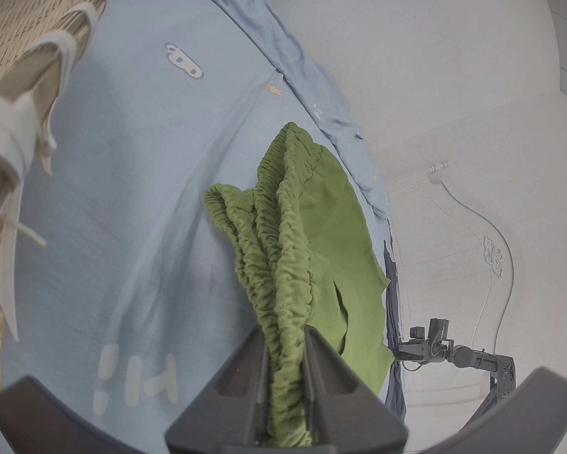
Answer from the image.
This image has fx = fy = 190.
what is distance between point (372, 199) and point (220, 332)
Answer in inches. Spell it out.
Twenty-nine inches.
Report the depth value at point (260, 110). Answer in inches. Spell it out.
Nine inches.
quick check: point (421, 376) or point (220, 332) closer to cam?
Point (220, 332).
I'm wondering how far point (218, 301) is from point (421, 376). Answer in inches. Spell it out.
Forty-two inches.
